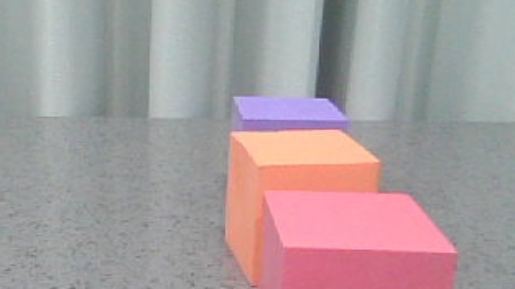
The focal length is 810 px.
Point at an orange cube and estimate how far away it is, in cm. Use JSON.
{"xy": [311, 160], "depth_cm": 37.9}
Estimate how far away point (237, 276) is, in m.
0.40
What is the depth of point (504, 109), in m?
0.71
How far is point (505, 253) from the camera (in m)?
0.44
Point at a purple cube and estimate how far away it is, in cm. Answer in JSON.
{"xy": [257, 114], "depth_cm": 47.3}
